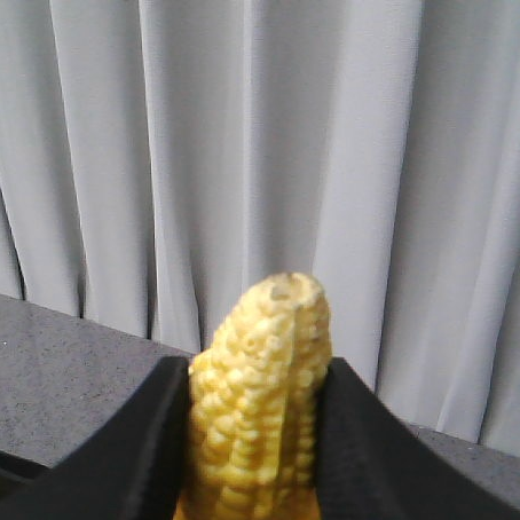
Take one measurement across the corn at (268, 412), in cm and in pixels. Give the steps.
Physical size ≈ 2.0 cm
Opposite edges: (191, 409), (314, 415)
Apparent size = √((314 − 191)² + (415 − 409)²) = 123 px
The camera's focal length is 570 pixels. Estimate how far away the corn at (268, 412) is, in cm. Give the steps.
Depth = focal length × physical size ÷ apparent size = 570 × 2.0 ÷ 123 = 9.3 cm
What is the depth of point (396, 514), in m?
0.064
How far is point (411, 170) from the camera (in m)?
0.594
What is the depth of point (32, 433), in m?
0.696
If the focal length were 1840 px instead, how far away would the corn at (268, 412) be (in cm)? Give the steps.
Depth = focal length × physical size ÷ apparent size = 1840 × 2.0 ÷ 123 = 29.9 cm
